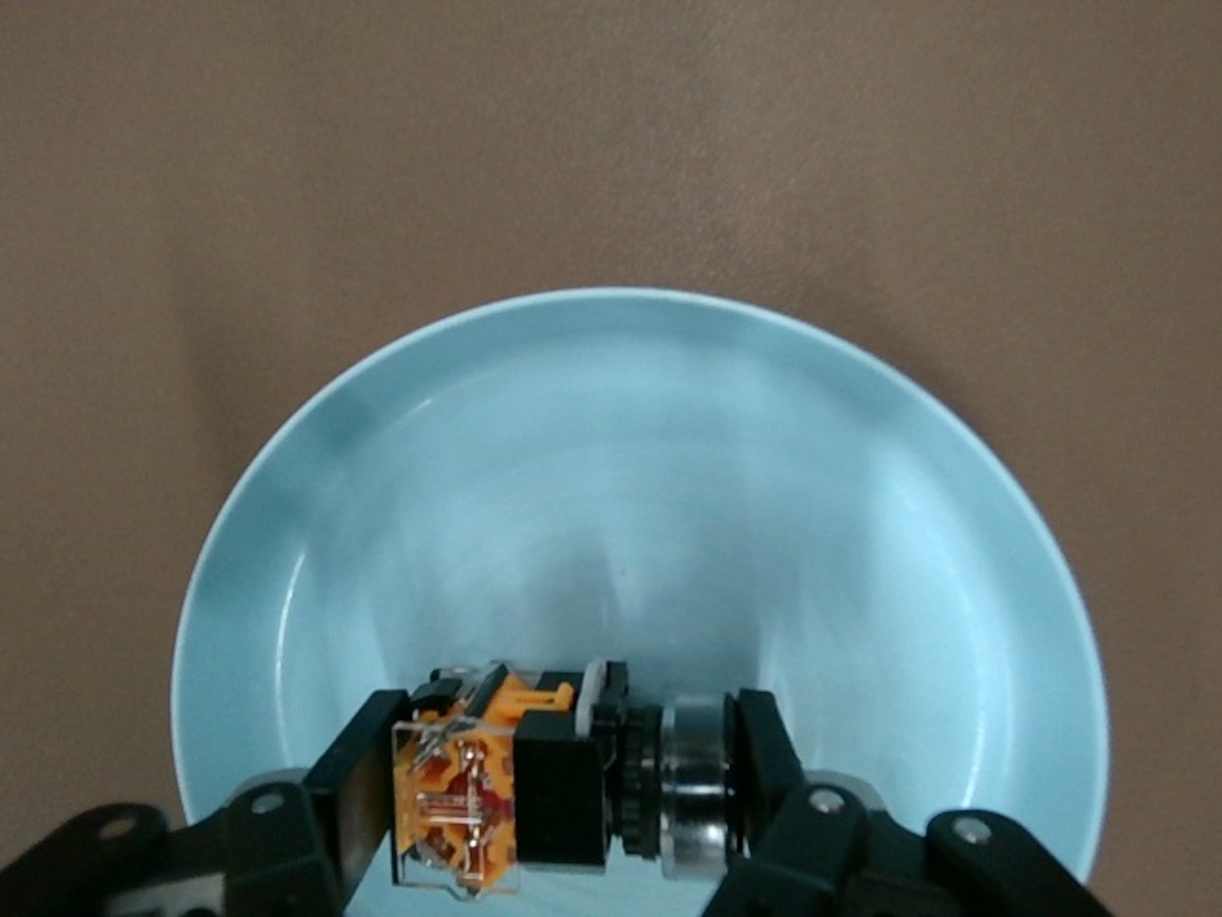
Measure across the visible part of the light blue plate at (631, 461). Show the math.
Actual size ~ 17.5 cm
Opposite edges: (206, 540), (1079, 597)
Size in the image = sqrt((1079 - 206)**2 + (597 - 540)**2) = 875 px
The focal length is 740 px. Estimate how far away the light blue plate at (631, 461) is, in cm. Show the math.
Depth = focal length * actual size / size in the image = 740 * 17.5 / 875 = 14.8 cm
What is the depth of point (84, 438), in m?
0.172
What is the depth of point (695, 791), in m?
0.134
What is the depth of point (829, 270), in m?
0.155
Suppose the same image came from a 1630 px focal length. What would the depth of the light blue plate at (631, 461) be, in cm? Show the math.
Depth = focal length * actual size / size in the image = 1630 * 17.5 / 875 = 32.6 cm
